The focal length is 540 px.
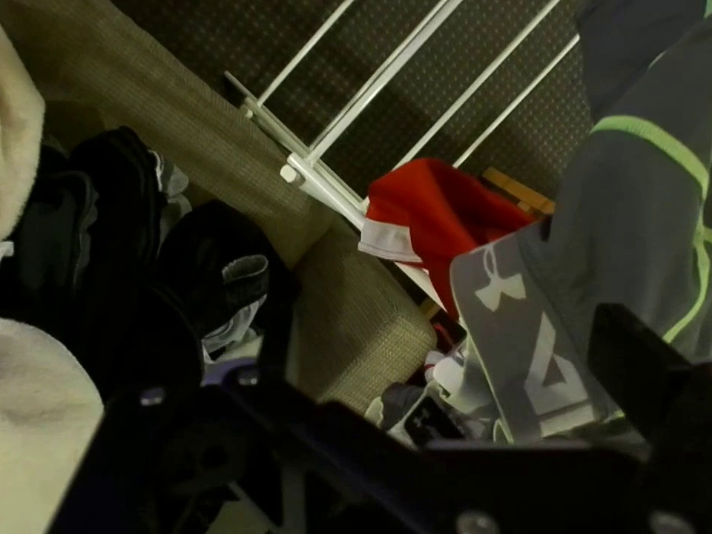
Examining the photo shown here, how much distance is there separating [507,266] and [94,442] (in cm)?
15.9

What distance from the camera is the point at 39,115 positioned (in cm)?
55.2

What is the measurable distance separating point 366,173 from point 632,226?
1193 millimetres

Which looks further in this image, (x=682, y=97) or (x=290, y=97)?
(x=290, y=97)

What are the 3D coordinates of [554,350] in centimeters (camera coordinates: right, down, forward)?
(7.5, 3.1, 20.7)

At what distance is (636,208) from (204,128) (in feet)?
2.090

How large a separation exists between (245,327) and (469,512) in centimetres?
69.1

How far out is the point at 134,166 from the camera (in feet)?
2.021

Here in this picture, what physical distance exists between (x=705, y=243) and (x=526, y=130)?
4.337 feet

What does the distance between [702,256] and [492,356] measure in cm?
9.0

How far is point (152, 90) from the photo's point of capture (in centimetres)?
69.1

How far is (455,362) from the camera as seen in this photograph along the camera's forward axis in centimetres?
24.8

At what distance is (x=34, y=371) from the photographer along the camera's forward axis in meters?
0.399

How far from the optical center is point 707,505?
0.073 m

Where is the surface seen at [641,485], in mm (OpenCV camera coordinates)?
(40, 31, 77)

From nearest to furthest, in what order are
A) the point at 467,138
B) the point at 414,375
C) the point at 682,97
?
1. the point at 682,97
2. the point at 414,375
3. the point at 467,138

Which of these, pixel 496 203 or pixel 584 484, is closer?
pixel 584 484

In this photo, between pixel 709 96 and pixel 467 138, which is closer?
pixel 709 96

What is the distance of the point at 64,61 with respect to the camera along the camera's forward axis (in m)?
0.641

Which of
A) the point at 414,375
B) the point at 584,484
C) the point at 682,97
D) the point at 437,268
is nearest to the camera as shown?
the point at 584,484

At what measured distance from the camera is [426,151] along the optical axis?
4.572 feet

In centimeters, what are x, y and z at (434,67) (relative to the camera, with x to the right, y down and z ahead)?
(18.8, -48.2, 131.8)

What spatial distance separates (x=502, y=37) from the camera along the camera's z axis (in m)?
1.338
